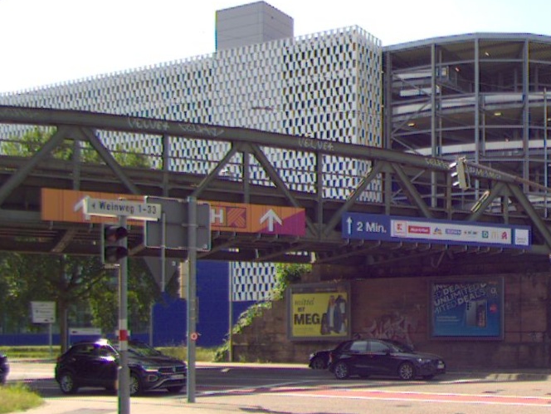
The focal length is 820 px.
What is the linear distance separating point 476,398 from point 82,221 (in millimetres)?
16549

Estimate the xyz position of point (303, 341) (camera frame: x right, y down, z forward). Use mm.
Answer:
(1424, 6668, 42911)

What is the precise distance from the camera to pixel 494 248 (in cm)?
3822

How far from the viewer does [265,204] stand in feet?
104

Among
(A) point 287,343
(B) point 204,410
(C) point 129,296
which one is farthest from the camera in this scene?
(C) point 129,296

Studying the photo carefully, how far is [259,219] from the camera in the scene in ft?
103

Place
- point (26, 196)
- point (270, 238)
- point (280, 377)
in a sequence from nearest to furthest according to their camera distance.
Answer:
point (280, 377)
point (26, 196)
point (270, 238)

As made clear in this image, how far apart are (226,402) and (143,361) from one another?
723cm

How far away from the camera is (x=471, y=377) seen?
2470cm

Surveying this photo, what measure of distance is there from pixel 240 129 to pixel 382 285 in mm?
12419

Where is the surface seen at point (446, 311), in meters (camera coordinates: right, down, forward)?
(8.03, 4.66, 37.96)

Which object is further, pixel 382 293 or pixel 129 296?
pixel 129 296

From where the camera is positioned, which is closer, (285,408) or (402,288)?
(285,408)

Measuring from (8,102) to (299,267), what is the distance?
18.0 meters

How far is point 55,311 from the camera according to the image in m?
69.2

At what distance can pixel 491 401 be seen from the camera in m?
17.3

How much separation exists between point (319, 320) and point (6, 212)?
1757 centimetres

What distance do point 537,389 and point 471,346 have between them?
17.3 meters

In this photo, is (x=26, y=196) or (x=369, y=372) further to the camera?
(x=26, y=196)

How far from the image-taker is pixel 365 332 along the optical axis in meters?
40.9

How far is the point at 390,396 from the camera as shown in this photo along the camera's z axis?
760 inches

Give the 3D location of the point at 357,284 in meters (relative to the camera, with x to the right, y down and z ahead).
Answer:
(4.11, 3.74, 41.46)

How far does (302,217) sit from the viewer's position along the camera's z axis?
3241 centimetres
